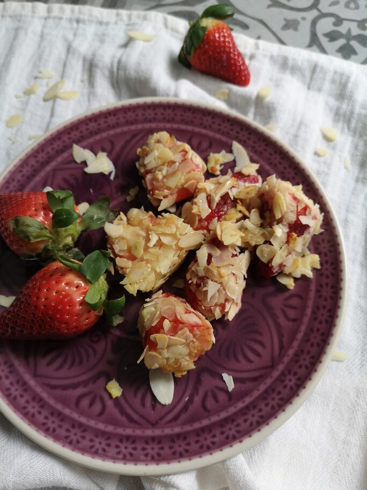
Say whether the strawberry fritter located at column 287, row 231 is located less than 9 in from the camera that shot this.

no

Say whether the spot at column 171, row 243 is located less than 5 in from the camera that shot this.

no

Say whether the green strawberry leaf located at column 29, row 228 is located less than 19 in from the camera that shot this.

yes

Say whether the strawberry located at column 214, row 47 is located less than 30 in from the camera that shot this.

yes

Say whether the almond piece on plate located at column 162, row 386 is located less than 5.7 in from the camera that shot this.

no

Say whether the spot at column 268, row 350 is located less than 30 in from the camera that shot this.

yes

